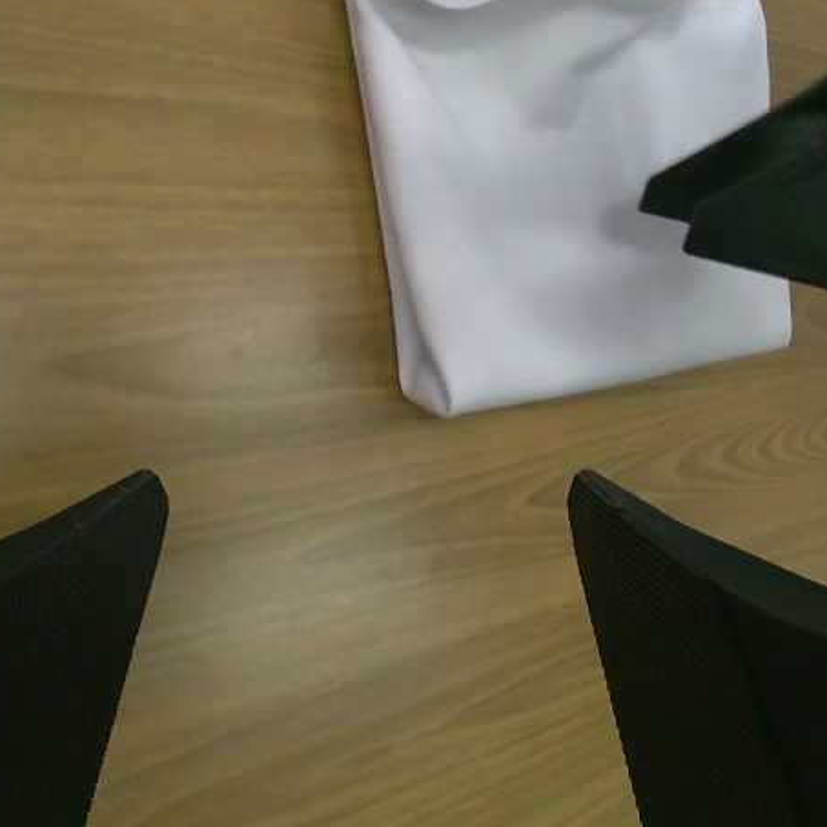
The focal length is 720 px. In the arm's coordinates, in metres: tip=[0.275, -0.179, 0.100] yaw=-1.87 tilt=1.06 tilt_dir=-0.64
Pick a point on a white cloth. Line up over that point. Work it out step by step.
White cloth: at (536, 81)
Where the gripper would land: (232, 480)
Error right in the picture ≈ 0.107 m
Error up in the picture ≈ 0.150 m
Picture right, in the arm's axes = (cos(yaw), sin(yaw)) = (cos(-1.87), sin(-1.87)) = (-0.295, -0.956)
Picture up, in the arm's axes = (-sin(yaw), cos(yaw)) = (0.956, -0.295)
Move = error right · picture right + error up · picture up = 0.107 · (-0.295, -0.956) + 0.150 · (0.956, -0.295) = (0.112, -0.147) m
New position = tip + move = (0.275, -0.179) + (0.112, -0.147) = (0.387, -0.326) m
Length of the move = √(0.112² + (-0.147)²) = 0.185 m
Lined up already (within 0.02 m)? 0.185 ≥ 0.02, so no
